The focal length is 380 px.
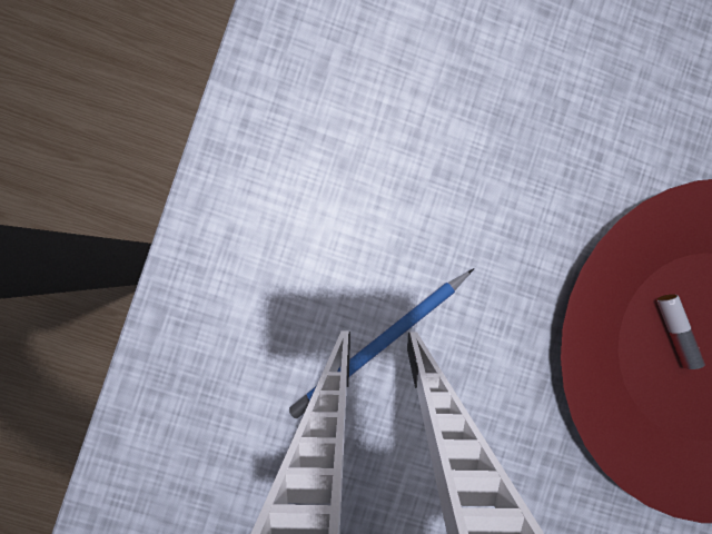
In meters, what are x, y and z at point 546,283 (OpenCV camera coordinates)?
(0.115, 0.010, 0.225)

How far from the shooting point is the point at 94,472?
207 millimetres

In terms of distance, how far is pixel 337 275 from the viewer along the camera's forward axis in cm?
21.6

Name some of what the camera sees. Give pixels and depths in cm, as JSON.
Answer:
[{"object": "battery", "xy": [681, 332], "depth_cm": 21.7}, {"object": "pen", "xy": [389, 335], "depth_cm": 21.1}]

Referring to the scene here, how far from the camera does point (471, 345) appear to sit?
222 millimetres

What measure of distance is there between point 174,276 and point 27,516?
3.311 feet

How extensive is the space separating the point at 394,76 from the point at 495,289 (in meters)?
0.139

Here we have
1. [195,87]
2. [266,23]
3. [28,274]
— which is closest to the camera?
[266,23]

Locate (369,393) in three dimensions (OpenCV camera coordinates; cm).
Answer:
(0.8, 7.3, 21.8)

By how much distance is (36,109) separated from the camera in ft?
2.652

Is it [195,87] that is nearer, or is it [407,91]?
[407,91]

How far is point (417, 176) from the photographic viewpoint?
21.9 cm

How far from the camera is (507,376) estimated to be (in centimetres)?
22.4

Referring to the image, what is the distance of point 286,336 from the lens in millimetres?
214

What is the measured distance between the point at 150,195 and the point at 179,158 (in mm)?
103

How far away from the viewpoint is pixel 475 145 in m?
0.222

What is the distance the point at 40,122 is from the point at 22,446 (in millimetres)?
700

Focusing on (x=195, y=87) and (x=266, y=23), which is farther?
(x=195, y=87)
